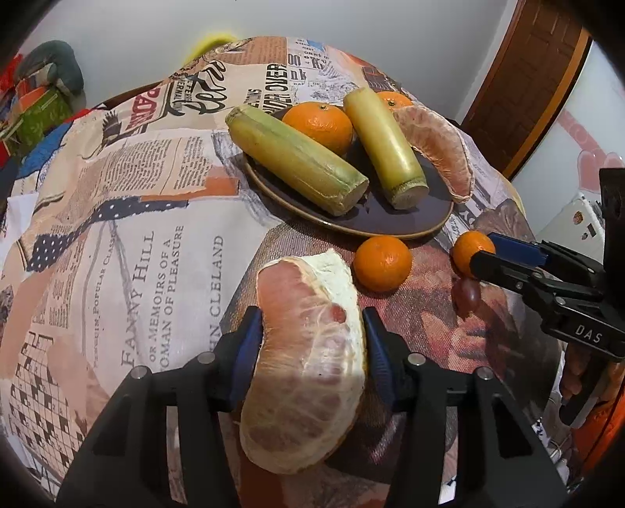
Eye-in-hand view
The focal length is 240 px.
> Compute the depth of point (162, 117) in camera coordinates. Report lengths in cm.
20.7 centimetres
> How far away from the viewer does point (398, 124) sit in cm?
18.4 centimetres
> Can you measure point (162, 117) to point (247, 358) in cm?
27.7 centimetres
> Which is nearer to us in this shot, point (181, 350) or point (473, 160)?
point (181, 350)
